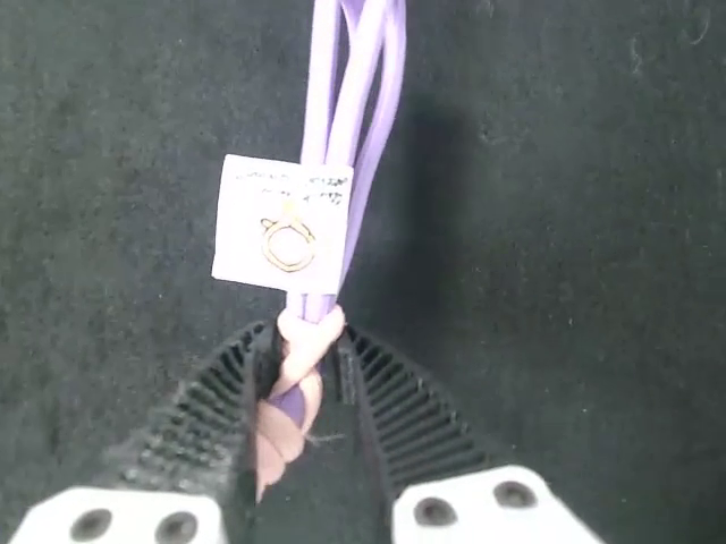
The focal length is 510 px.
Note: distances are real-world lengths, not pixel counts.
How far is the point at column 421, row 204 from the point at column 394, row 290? Best guess: 2.8cm.
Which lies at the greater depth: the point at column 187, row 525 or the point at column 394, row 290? It's the point at column 394, row 290.
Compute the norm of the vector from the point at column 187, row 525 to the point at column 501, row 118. Approximately 13.4cm.
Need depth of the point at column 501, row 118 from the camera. Close to 15.6cm.
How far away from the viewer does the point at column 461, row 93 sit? I'd say 15.6cm.
